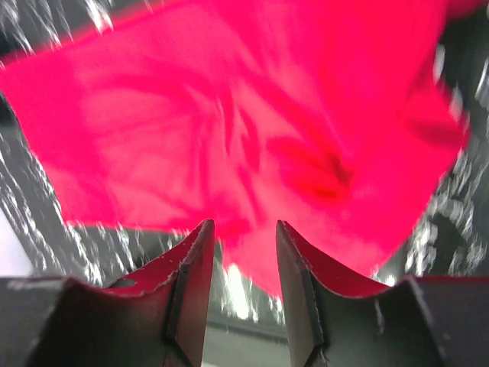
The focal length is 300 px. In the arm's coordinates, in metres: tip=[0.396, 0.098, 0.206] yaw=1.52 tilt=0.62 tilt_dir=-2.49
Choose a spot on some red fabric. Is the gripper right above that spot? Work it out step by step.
Red fabric: pixel (243, 114)
Going straight down, the gripper lands at: (322, 137)
Error right in the picture: about -0.089 m
Error up in the picture: about 0.019 m
Picture right, in the arm's axes = (cos(yaw), sin(yaw)) = (cos(1.52), sin(1.52)) = (0.051, 0.999)
Picture up, in the arm's axes = (-sin(yaw), cos(yaw)) = (-0.999, 0.051)
Move = error right * picture right + error up * picture up = -0.089 * (0.051, 0.999) + 0.019 * (-0.999, 0.051) = (-0.024, -0.088) m
Target = tip + move = (0.396, 0.098) + (-0.024, -0.088) = (0.372, 0.010) m
Distance to move = sqrt((-0.024)^2 + (-0.088)^2) = 0.091 m
Lined up (within 0.02 m)? 0.091 >= 0.02, so no
